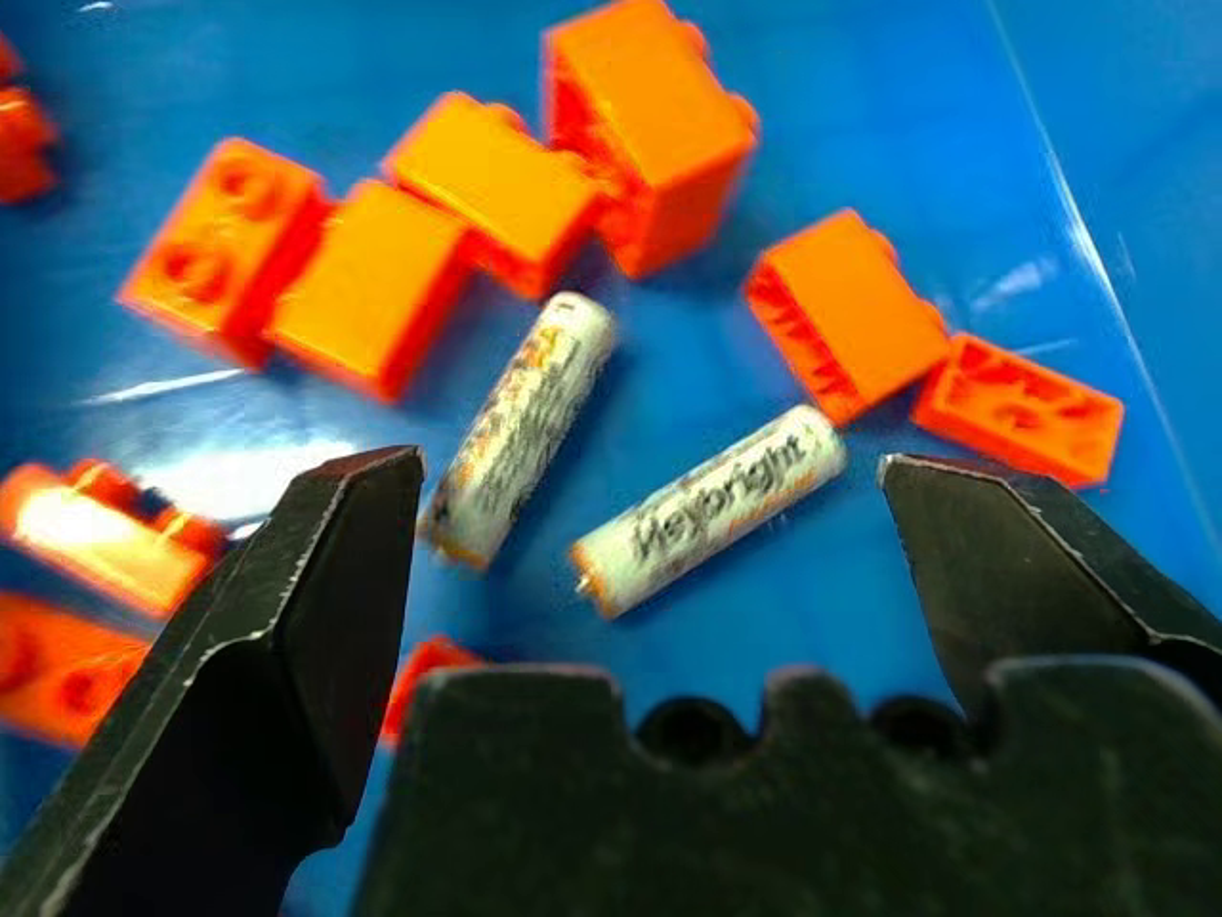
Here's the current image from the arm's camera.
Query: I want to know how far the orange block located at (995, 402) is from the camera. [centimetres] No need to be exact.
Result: 13 centimetres
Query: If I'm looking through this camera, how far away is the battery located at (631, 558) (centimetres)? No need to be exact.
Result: 12 centimetres
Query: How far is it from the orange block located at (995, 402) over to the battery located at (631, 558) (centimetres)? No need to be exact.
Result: 7 centimetres
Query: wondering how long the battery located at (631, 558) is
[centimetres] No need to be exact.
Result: 5 centimetres
